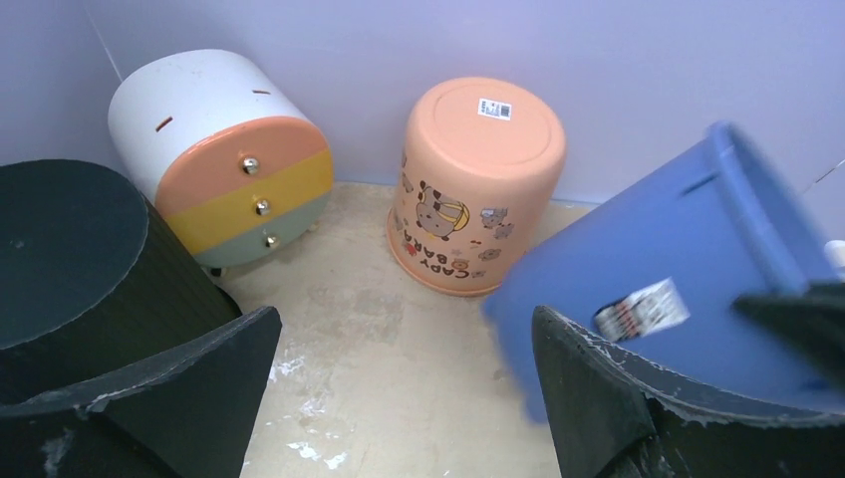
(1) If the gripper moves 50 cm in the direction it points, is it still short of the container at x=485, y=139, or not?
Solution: no
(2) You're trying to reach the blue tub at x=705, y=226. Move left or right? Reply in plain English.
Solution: From the hand's current position, the blue tub at x=705, y=226 is to the right.
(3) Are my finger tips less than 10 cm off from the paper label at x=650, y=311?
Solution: no
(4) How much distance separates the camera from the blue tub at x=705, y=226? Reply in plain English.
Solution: In this image, the depth of the blue tub at x=705, y=226 is roughly 28.6 cm.
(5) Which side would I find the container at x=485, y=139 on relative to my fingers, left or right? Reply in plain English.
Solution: For alignment with the container at x=485, y=139, the direction of travel is right.
